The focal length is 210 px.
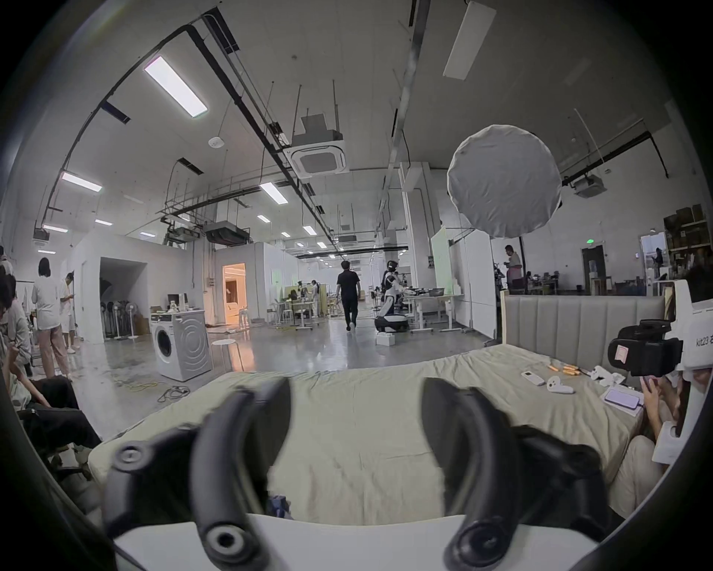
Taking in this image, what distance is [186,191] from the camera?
5601 millimetres

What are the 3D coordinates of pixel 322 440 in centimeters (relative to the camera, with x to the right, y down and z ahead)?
(-11.2, 49.9, 56.2)

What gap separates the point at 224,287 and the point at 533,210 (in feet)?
27.671

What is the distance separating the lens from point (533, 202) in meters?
1.027

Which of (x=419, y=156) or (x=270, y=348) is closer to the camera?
(x=270, y=348)

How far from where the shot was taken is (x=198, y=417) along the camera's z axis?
1.983ft

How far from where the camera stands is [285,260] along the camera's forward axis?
7885 millimetres

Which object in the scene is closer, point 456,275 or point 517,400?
point 517,400

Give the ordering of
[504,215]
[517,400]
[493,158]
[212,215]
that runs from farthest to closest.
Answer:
[212,215], [504,215], [493,158], [517,400]

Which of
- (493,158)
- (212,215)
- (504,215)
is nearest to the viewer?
(493,158)

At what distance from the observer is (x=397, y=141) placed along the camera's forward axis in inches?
160.37

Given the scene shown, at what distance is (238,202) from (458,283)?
25.764 feet

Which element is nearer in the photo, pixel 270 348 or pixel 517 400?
pixel 517 400

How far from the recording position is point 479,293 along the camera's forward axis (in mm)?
3184

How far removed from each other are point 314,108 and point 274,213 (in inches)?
187.46

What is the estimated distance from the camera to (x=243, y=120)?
3.590 metres

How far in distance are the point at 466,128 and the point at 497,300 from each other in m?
4.774

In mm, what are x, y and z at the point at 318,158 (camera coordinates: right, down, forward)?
(-655, -2206, 3182)

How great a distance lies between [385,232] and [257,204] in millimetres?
5087

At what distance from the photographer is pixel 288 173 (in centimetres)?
407.5

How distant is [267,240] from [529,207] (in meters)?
8.275

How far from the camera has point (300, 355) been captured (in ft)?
10.911

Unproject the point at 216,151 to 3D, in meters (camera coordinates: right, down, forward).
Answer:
(-4.000, -3.849, 4.334)
